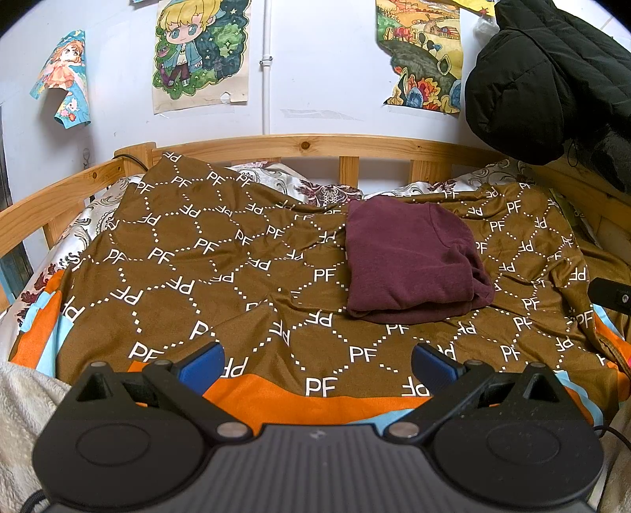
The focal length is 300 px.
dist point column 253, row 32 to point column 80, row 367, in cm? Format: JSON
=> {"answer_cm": 77.8}
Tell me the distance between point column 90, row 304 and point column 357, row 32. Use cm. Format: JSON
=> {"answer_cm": 81.0}
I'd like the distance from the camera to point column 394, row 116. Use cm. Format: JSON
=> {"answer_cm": 68.9}
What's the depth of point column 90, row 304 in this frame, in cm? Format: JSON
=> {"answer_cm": 24.1}
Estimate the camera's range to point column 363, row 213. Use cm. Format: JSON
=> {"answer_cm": 47.5}
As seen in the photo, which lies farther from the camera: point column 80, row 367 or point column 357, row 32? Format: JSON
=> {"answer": "point column 357, row 32"}
